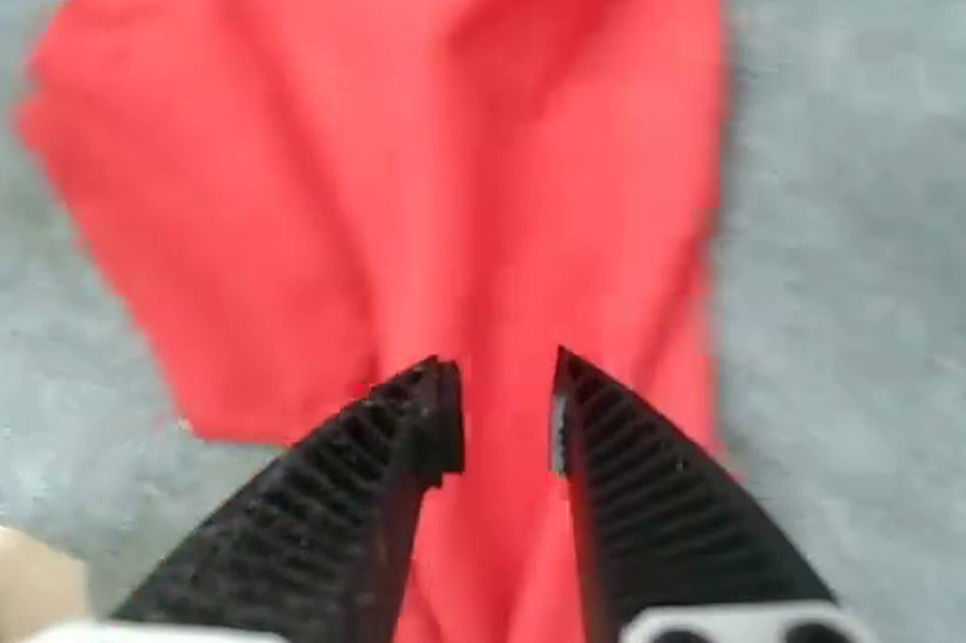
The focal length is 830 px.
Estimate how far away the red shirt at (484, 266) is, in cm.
24.5
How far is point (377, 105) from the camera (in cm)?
23.3
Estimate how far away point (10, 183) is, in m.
0.252
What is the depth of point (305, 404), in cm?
25.0
